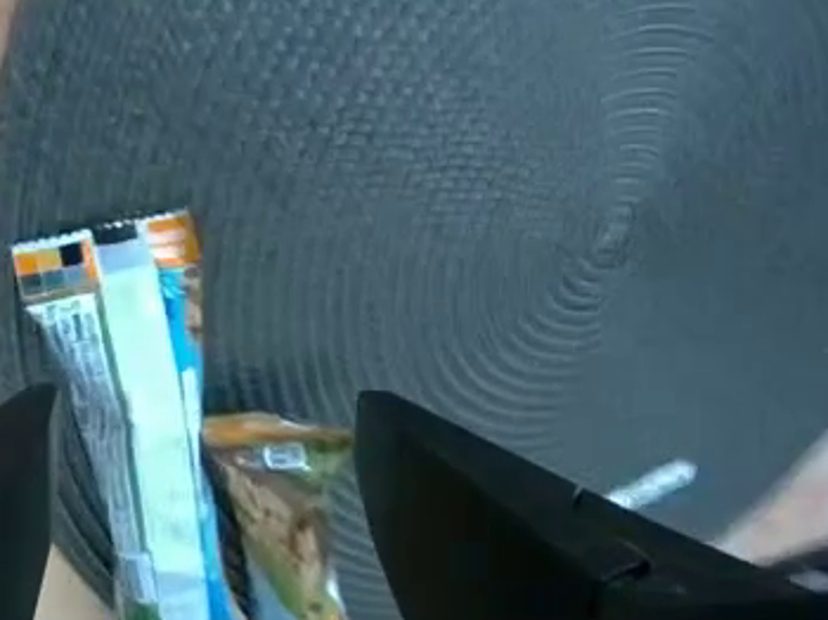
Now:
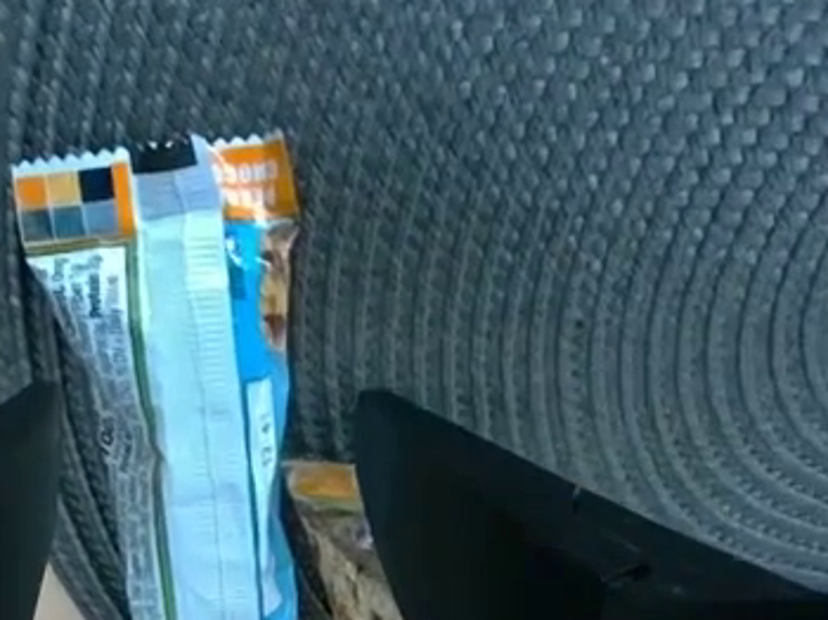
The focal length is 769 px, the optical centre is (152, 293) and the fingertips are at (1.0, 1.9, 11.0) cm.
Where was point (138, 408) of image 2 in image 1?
[112, 395]
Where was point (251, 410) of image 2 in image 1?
[185, 388]
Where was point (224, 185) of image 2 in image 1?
[152, 246]
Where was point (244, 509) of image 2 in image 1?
[185, 455]
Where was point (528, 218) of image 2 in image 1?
[332, 245]
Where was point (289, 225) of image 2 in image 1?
[195, 268]
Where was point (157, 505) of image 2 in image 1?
[129, 458]
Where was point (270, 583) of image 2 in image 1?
[202, 501]
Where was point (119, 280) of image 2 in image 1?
[93, 315]
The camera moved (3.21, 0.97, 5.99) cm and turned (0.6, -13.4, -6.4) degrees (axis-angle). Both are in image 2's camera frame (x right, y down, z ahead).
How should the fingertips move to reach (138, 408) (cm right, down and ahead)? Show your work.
Same point in image 1: (112, 395)
Lens distortion: small
Without the rotation = (112, 395) rotated by (-0.6, 13.4, 6.4) degrees = (281, 410)
Parallax in x = 281 − 138 = 143 px
Pixels from centre = 281 − 152 = 129 px
Depth = (focal length × move right − pixels from centre × move ahead) ÷ parallax = (769 × 3.21 − 129 × 5.99) ÷ 143 = (2468.49 − 772.71) ÷ 143 = 1695.78 ÷ 143 = 11.9 cm
Right of the camera = (x − centre x) × depth ÷ focal length = (138 − 152) × 11.9 ÷ 769 = -0.2 cm
Down from the camera = (y − centre y) × depth ÷ focal length = (408 − 293) × 11.9 ÷ 769 = 1.8 cm
Offset = (right, down, depth) − fingertips = (-0.2, 1.8, 11.9) − (1.0, 1.9, 11.0) = (-1.2, -0.1, 0.9) cm
Between the fingers? maybe
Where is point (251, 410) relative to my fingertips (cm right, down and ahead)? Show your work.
Same point in image 1: (185, 388)
Lens distortion: small
Without the rotation = (185, 388) rotated by (-0.6, 13.4, 6.4) degrees = (358, 413)
Parallax in x = 358 − 251 = 107 px
Pixels from centre = 358 − 152 = 206 px
Depth = (focal length × move right − pixels from centre × move ahead) ÷ parallax = (769 × 3.21 − 206 × 5.99) ÷ 107 = (2468.49 − 1233.94) ÷ 107 = 1234.55 ÷ 107 = 11.5 cm
Right of the camera = (x − centre x) × depth ÷ focal length = (251 − 152) × 11.5 ÷ 769 = 1.5 cm
Down from the camera = (y − centre y) × depth ÷ focal length = (410 − 293) × 11.5 ÷ 769 = 1.7 cm
Offset = (right, down, depth) − fingertips = (1.5, 1.7, 11.5) − (1.0, 1.9, 11.0) = (0.5, -0.2, 0.5) cm
Between the fingers? maybe
